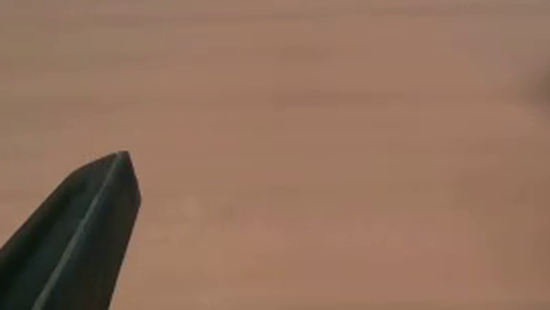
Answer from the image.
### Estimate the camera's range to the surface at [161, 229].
45.5 centimetres from the camera.

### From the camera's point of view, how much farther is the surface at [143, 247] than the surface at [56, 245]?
33.7 centimetres, approximately.

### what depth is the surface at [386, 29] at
About 74.5 centimetres from the camera.

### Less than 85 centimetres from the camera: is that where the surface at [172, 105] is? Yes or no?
Yes.

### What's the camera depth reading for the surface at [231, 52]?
71.7 centimetres or so.

